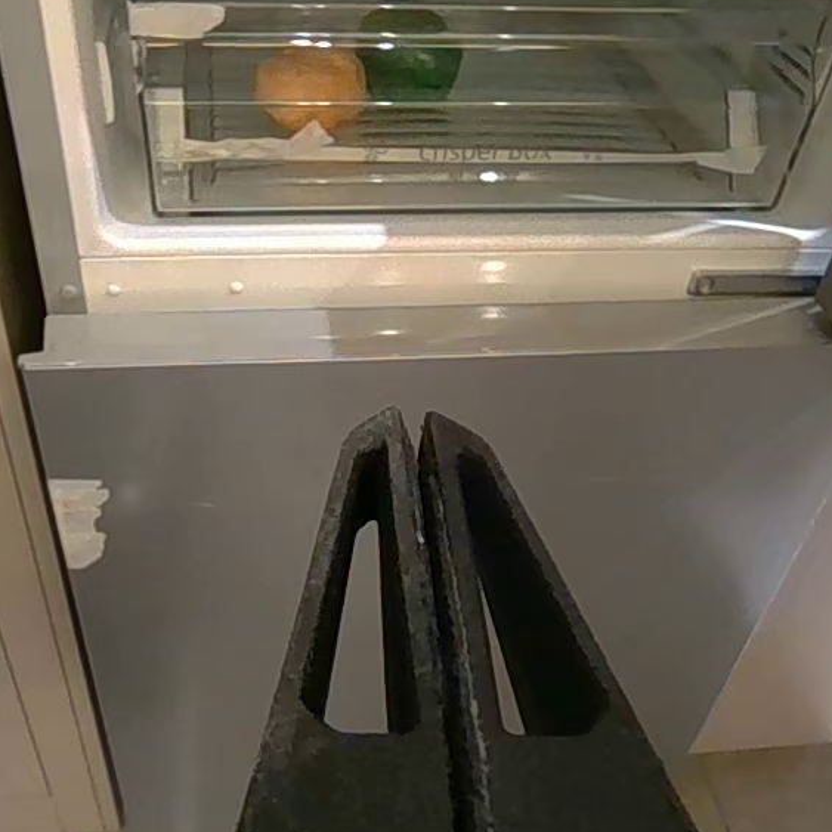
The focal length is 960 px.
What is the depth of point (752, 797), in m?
1.300
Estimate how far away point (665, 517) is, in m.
0.784
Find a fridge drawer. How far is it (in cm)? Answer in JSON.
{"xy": [476, 170], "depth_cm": 66.9}
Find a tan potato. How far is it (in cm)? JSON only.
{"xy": [309, 86], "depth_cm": 61.4}
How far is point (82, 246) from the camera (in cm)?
64.3
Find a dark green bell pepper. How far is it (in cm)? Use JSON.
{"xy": [411, 59], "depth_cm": 61.5}
